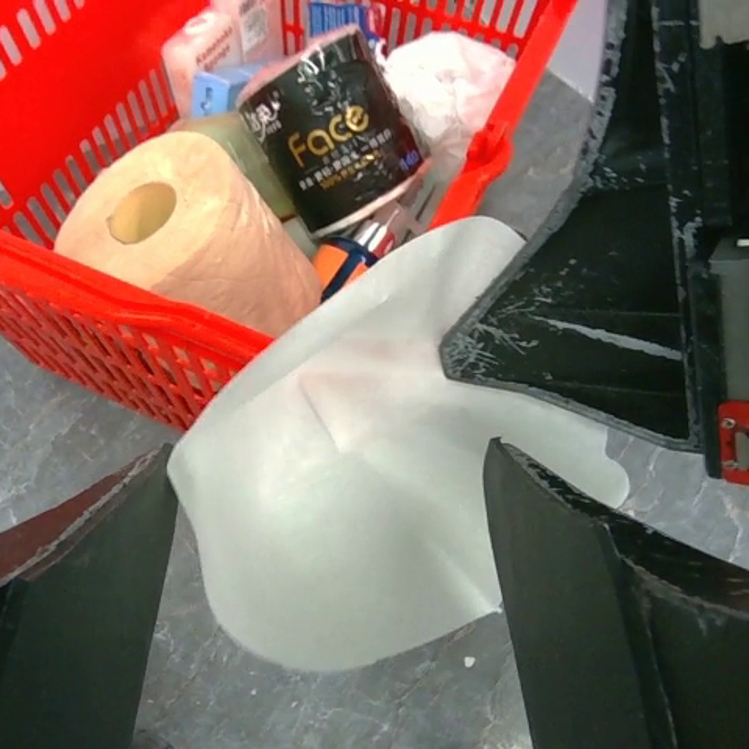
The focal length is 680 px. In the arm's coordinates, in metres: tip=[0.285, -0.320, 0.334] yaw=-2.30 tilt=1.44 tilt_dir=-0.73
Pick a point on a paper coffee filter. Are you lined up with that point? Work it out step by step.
Paper coffee filter: at (326, 461)
Going straight down, the gripper lands at: (331, 513)
Gap right in the picture ≈ -0.001 m
Gap up in the picture ≈ 0.012 m
Picture right, in the arm's axes = (cos(yaw), sin(yaw)) = (cos(-2.30), sin(-2.30)) = (-0.666, -0.746)
Picture up, in the arm's axes = (-sin(yaw), cos(yaw)) = (0.746, -0.666)
Move = gap right · picture right + gap up · picture up = -0.001 · (-0.666, -0.746) + 0.012 · (0.746, -0.666) = (0.010, -0.007) m
Goal = tip + move = (0.285, -0.320) + (0.010, -0.007) = (0.295, -0.327) m
Length of the move = √(0.010² + (-0.007)²) = 0.012 m
Lined up (within 0.02 m)? 0.012 < 0.02, so yes
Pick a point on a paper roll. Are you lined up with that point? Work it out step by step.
Paper roll: at (170, 227)
Going straight down, the gripper lands at: (331, 513)
Gap right in the picture ≈ -0.082 m
Gap up in the picture ≈ 0.184 m
Picture right, in the arm's axes = (cos(yaw), sin(yaw)) = (cos(-2.30), sin(-2.30)) = (-0.666, -0.746)
Picture up, in the arm's axes = (-sin(yaw), cos(yaw)) = (0.746, -0.666)
Move = gap right · picture right + gap up · picture up = -0.082 · (-0.666, -0.746) + 0.184 · (0.746, -0.666) = (0.192, -0.061) m
Goal = tip + move = (0.285, -0.320) + (0.192, -0.061) = (0.477, -0.381) m
Length of the move = √(0.192² + (-0.061)²) = 0.201 m
Lined up (within 0.02 m)? 0.201 ≥ 0.02, so no
